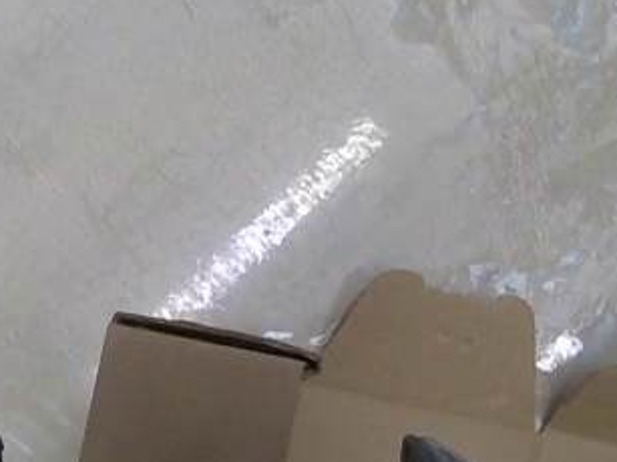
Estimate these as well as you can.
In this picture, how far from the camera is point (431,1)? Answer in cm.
31.0 centimetres.
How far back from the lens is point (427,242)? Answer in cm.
29.3 centimetres.
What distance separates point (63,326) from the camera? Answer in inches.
10.5 inches.
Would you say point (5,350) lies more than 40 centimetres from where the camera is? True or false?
False.
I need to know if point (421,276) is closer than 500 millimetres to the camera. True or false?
True.
